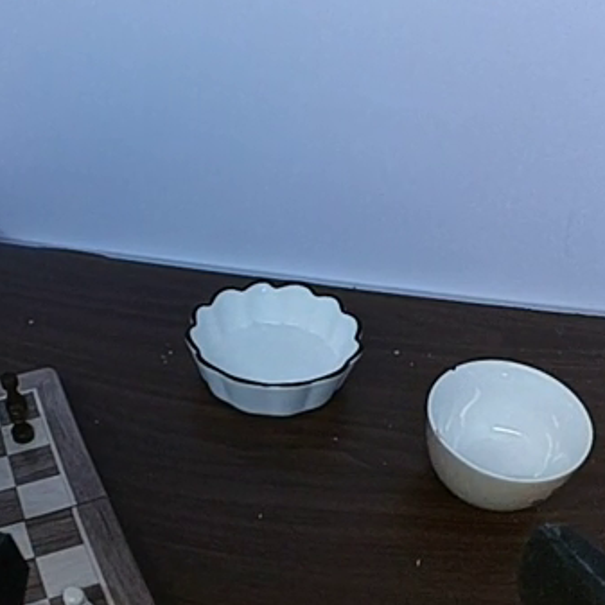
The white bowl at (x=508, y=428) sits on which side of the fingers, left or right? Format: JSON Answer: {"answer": "right"}
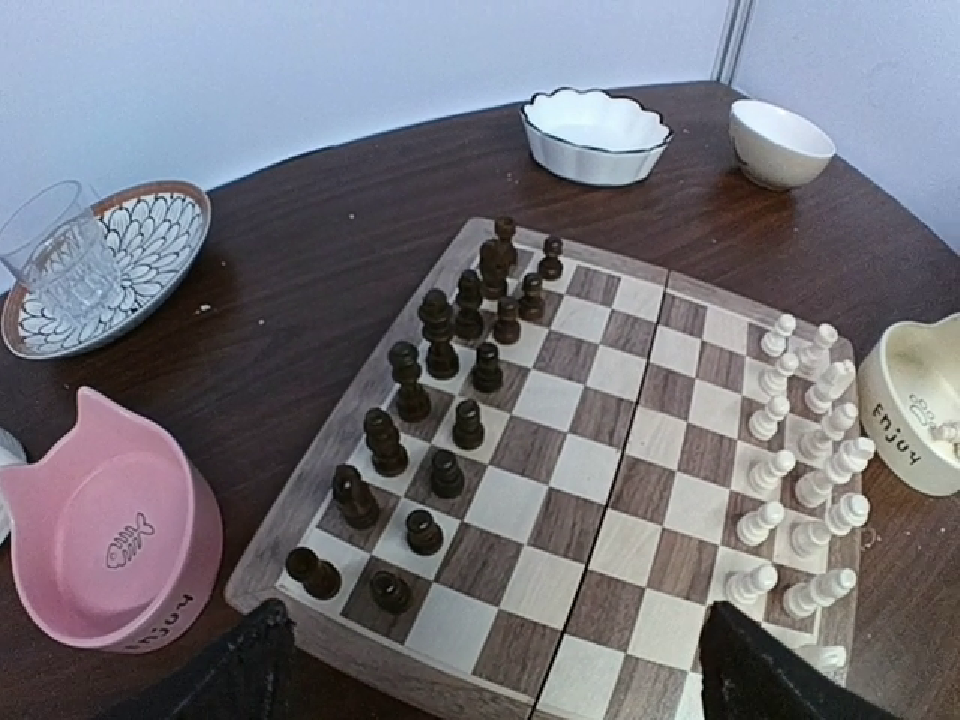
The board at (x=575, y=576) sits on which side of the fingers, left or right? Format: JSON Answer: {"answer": "right"}
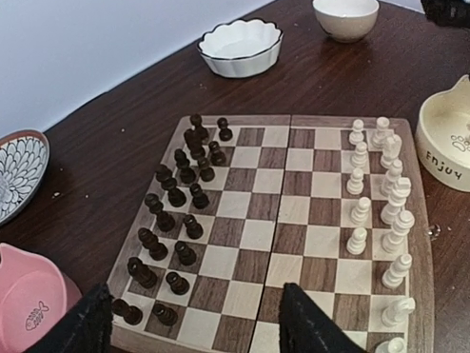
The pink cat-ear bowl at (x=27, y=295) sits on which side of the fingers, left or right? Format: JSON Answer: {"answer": "left"}
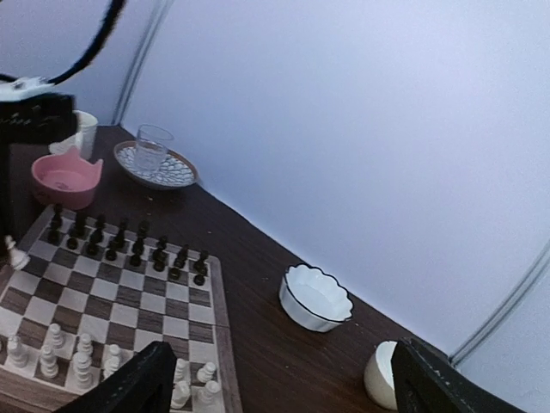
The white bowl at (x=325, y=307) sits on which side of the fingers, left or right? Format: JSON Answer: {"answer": "right"}
